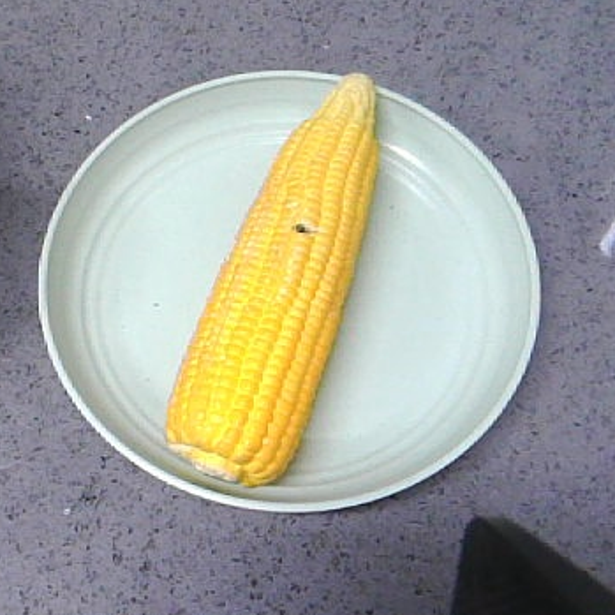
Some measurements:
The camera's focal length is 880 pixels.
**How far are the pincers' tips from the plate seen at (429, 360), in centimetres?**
25.1 cm

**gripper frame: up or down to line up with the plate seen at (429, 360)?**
Down

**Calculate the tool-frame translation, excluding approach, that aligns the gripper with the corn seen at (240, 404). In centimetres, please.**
Right: 1.8 cm and down: 5.3 cm

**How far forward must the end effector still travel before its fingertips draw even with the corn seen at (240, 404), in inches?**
7.0 in

